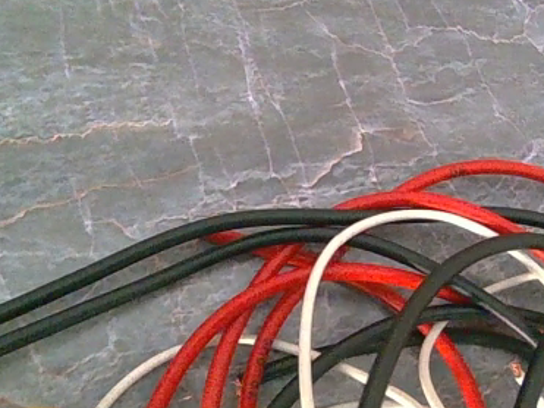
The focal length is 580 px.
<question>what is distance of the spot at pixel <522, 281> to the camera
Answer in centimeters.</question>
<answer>12.3 cm</answer>
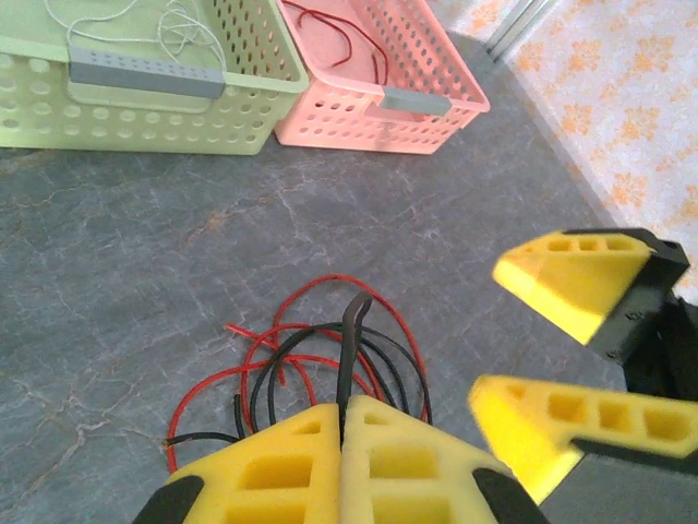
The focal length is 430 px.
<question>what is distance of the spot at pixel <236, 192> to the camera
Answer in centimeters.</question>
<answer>32.5 cm</answer>
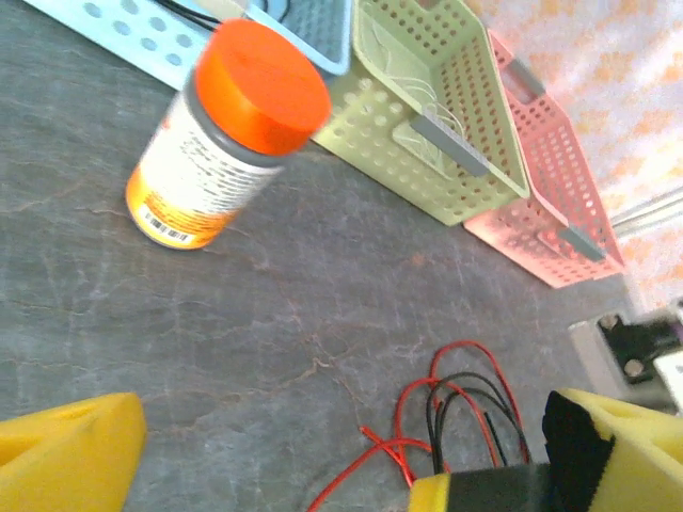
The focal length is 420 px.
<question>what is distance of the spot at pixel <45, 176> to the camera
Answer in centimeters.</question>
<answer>19.5 cm</answer>
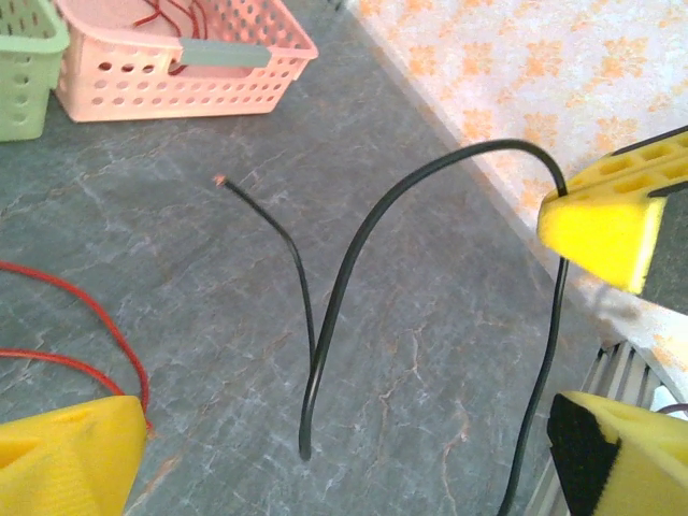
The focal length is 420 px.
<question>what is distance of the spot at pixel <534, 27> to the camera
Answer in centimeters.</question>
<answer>57.2 cm</answer>
